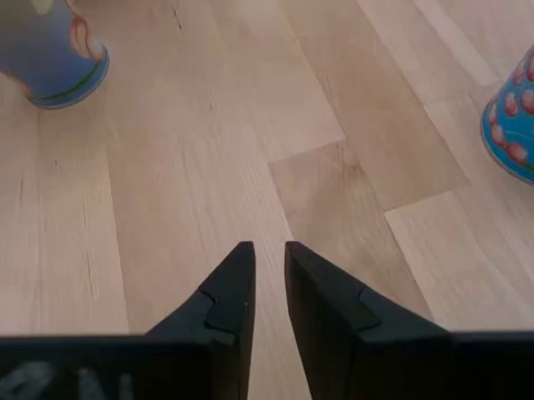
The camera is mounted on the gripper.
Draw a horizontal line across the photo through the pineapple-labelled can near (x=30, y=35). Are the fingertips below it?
yes

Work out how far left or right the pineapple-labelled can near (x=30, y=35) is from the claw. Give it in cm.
left by 13.1 centimetres

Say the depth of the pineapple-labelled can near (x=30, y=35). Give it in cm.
20.3 centimetres

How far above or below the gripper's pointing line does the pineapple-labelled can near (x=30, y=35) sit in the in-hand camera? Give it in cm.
up by 7.2 centimetres

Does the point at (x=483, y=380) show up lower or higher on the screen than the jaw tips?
lower

